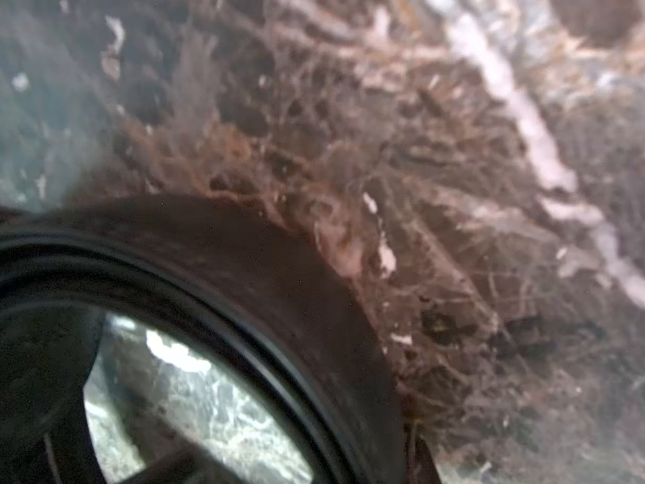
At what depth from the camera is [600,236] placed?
0.222ft

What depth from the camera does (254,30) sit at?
0.274 ft

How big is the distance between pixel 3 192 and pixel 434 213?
0.13 m

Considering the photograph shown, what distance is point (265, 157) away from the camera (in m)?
0.09

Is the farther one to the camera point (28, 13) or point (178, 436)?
point (178, 436)

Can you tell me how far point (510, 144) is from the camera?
0.229ft

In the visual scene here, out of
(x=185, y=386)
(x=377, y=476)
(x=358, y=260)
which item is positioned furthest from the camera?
(x=185, y=386)

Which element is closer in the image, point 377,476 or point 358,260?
point 377,476

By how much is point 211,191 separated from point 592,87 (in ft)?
0.29

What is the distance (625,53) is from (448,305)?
5.8 cm

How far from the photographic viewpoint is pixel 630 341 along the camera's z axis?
0.229 ft

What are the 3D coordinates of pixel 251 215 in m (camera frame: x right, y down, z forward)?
(-0.017, -0.006, 0.091)

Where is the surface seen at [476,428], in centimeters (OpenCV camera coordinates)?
(4.0, 4.5, 8.8)

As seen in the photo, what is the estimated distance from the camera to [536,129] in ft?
0.22

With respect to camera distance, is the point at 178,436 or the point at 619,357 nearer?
the point at 619,357

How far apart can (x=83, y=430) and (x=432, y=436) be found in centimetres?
12.1

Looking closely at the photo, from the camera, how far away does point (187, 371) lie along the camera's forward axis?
11.6 centimetres

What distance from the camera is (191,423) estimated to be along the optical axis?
12.2cm

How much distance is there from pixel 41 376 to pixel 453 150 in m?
0.13

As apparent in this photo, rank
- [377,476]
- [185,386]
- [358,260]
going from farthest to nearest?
[185,386], [358,260], [377,476]

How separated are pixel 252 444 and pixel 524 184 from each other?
0.10 metres

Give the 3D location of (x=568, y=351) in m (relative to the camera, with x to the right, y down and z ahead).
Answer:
(0.057, 0.023, 0.075)

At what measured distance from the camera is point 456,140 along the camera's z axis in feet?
0.24
